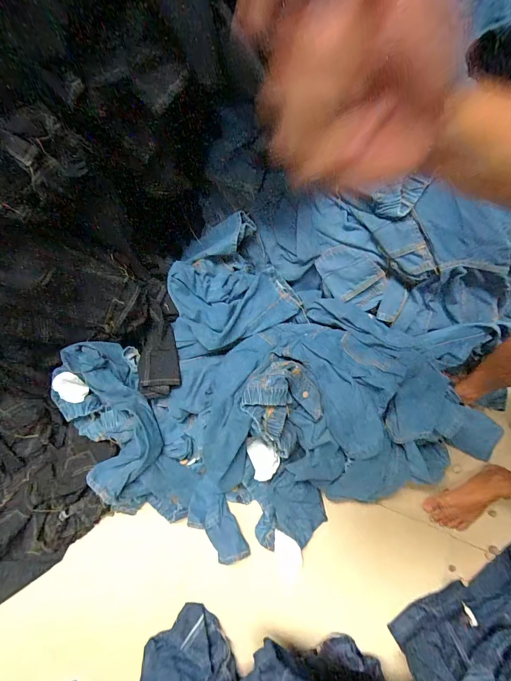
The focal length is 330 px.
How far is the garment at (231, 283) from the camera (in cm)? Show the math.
Edges: (178, 350), (289, 286)
Actual size ≈ 29.7 cm
Apparent size = sqrt((289 - 178)^2 + (350 - 286)^2) = 128 px
Distance = focal length * actual size / apparent size = 330 * 29.7 / 128 = 76.6 cm
